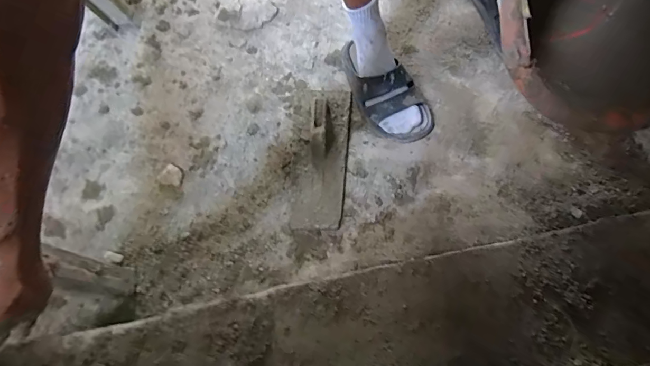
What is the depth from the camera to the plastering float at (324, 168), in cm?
71.0
